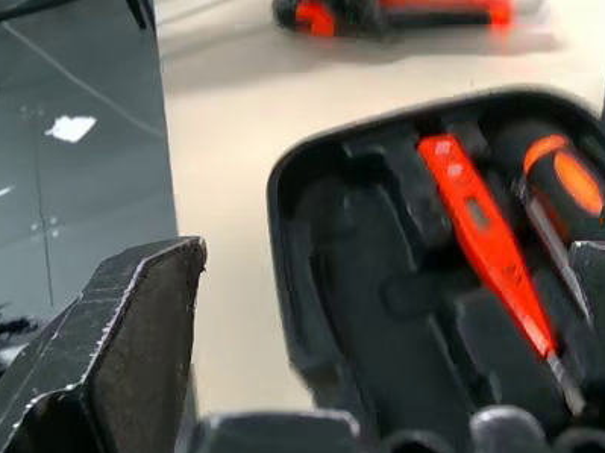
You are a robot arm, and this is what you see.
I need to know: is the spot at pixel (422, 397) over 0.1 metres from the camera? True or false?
true
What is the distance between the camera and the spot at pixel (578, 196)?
0.22 metres
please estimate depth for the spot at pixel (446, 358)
0.21 metres
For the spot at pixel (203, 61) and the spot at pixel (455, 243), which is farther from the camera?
the spot at pixel (203, 61)
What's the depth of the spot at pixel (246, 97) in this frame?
0.32 metres
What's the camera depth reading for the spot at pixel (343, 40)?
0.35 metres
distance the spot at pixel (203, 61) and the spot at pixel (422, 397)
0.24 metres
